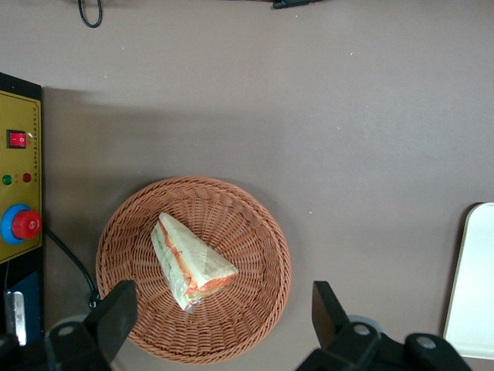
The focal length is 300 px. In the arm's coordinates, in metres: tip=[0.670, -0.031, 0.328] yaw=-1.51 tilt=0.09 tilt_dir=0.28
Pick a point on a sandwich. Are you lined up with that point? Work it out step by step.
Sandwich: pixel (189, 263)
Going straight down, the gripper lands at: (243, 208)
Gap right in the picture: about -0.069 m
Gap up in the picture: about -0.061 m
Picture right, in the arm's axes = (cos(yaw), sin(yaw)) = (cos(-1.51), sin(-1.51)) = (0.061, -0.998)
Picture up, in the arm's axes = (-sin(yaw), cos(yaw)) = (0.998, 0.061)
Move = gap right * picture right + gap up * picture up = -0.069 * (0.061, -0.998) + (-0.061) * (0.998, 0.061) = (-0.065, 0.065) m
Goal = tip + move = (0.670, -0.031) + (-0.065, 0.065) = (0.605, 0.034) m
Distance to move = sqrt((-0.065)^2 + 0.065^2) = 0.092 m
Lined up (within 0.02 m)? 0.092 >= 0.02, so no
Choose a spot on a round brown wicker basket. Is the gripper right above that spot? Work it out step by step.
Round brown wicker basket: pixel (271, 233)
Going straight down, the gripper lands at: (243, 208)
Gap right in the picture: about 0.041 m
Gap up in the picture: about -0.035 m
Picture right, in the arm's axes = (cos(yaw), sin(yaw)) = (cos(-1.51), sin(-1.51)) = (0.061, -0.998)
Picture up, in the arm's axes = (-sin(yaw), cos(yaw)) = (0.998, 0.061)
Move = gap right * picture right + gap up * picture up = 0.041 * (0.061, -0.998) + (-0.035) * (0.998, 0.061) = (-0.032, -0.043) m
Goal = tip + move = (0.670, -0.031) + (-0.032, -0.043) = (0.638, -0.074) m
Distance to move = sqrt((-0.032)^2 + (-0.043)^2) = 0.054 m
Lined up (within 0.02 m)? 0.054 >= 0.02, so no
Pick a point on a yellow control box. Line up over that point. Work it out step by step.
Yellow control box: pixel (19, 178)
Going straight down, the gripper lands at: (243, 208)
Gap right in the picture: about -0.317 m
Gap up in the picture: about 0.051 m
Picture right, in the arm's axes = (cos(yaw), sin(yaw)) = (cos(-1.51), sin(-1.51)) = (0.061, -0.998)
Picture up, in the arm's axes = (-sin(yaw), cos(yaw)) = (0.998, 0.061)
Move = gap right * picture right + gap up * picture up = -0.317 * (0.061, -0.998) + 0.051 * (0.998, 0.061) = (0.032, 0.319) m
Goal = tip + move = (0.670, -0.031) + (0.032, 0.319) = (0.702, 0.288) m
Distance to move = sqrt(0.032^2 + 0.319^2) = 0.321 m
Already lined up (within 0.02 m)? 0.321 >= 0.02, so no
